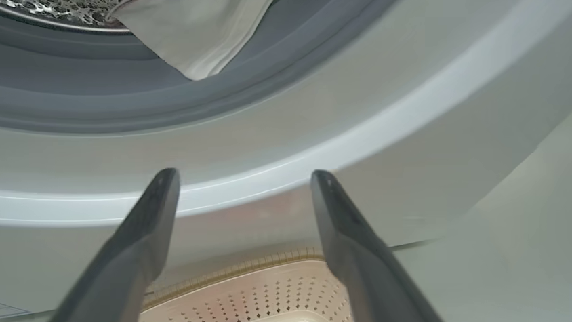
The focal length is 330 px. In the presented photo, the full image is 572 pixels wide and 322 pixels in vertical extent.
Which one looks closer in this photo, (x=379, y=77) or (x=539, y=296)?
(x=379, y=77)

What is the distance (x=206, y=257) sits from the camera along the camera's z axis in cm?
29.8

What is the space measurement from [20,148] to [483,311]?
22.52 inches

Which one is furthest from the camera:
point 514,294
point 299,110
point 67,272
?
point 514,294

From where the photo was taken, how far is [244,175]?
229 millimetres

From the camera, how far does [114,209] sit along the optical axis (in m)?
0.218

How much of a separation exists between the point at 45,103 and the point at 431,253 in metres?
0.526

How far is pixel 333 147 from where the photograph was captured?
22.0 centimetres

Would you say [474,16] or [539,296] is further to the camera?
[539,296]

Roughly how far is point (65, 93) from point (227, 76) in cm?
8.0

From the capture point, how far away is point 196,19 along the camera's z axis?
0.172m

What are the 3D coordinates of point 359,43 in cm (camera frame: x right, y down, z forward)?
(3.6, -5.7, 16.4)

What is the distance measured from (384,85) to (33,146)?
203 millimetres

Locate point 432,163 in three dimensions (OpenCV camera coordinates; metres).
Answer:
(0.105, 0.002, 0.249)

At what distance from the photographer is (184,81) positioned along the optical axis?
156 millimetres

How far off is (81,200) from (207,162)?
8.9 cm

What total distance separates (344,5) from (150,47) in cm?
10.3

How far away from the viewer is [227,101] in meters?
0.174

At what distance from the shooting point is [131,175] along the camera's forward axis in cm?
21.3

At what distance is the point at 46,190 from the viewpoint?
20.2cm

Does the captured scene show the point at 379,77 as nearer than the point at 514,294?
Yes

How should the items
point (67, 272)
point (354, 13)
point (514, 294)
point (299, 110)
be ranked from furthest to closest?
point (514, 294)
point (67, 272)
point (299, 110)
point (354, 13)

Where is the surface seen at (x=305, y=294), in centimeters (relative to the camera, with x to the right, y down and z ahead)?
(1.7, 12.0, 30.3)
